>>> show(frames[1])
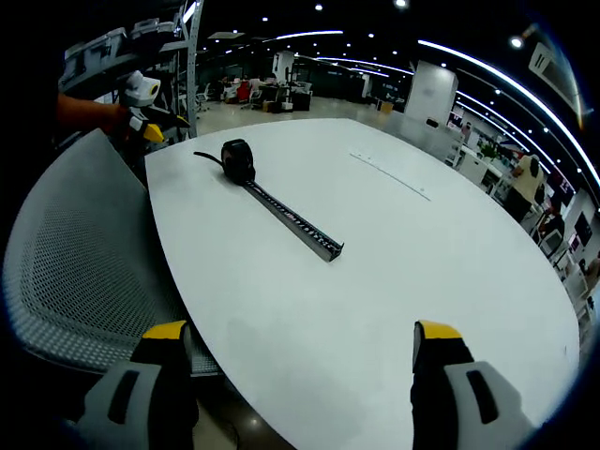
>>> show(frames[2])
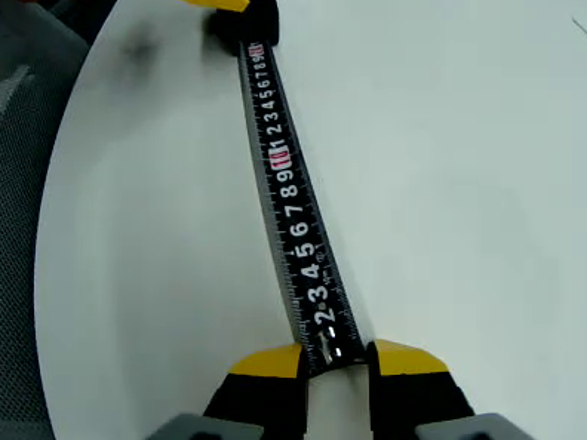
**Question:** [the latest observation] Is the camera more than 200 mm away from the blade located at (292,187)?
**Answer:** no

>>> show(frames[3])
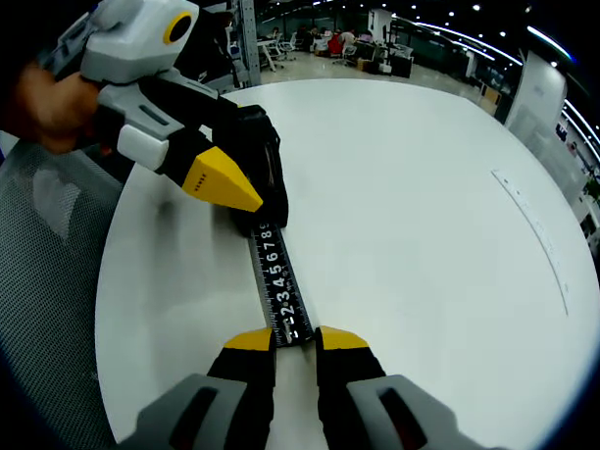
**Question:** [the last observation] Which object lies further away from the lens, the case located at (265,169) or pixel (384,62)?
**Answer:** pixel (384,62)

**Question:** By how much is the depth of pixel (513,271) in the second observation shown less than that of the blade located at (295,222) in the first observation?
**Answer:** 186 mm

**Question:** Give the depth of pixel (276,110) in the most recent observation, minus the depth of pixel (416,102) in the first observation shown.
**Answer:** -3948 mm

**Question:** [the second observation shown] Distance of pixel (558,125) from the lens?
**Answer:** approximately 153 mm

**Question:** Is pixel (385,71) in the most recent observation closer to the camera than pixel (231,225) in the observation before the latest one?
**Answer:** no

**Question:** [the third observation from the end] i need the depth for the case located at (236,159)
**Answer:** approximately 359 mm

